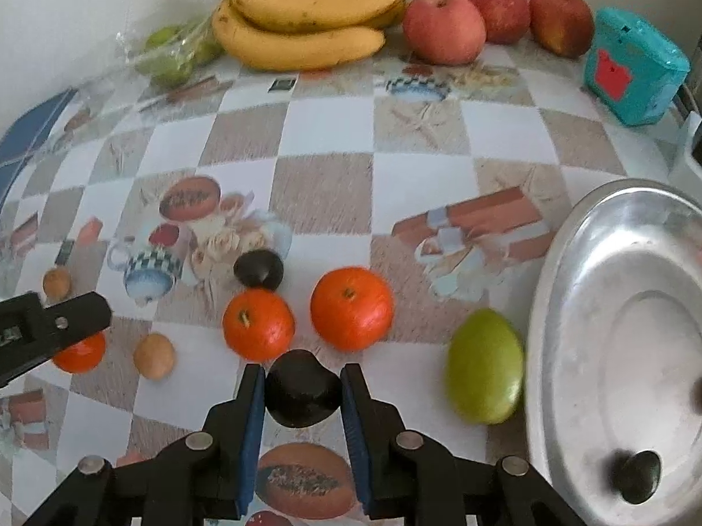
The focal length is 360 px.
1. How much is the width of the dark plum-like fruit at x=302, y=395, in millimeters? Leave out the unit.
27
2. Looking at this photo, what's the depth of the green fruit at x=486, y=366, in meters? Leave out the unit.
0.128
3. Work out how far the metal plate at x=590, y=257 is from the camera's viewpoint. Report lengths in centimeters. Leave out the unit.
15.2
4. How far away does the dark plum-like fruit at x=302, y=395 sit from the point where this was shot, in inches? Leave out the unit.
4.4
